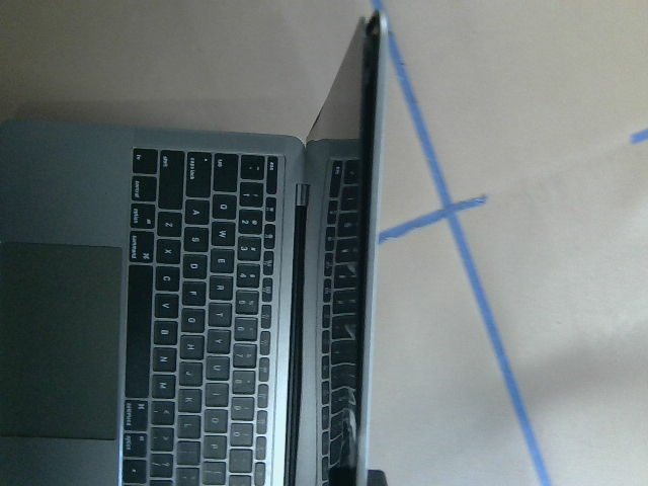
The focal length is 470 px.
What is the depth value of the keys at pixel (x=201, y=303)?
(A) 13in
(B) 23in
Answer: A
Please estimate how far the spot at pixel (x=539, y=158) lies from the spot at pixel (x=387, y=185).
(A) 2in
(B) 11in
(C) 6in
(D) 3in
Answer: C
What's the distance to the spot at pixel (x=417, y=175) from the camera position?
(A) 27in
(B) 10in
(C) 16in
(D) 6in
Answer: C
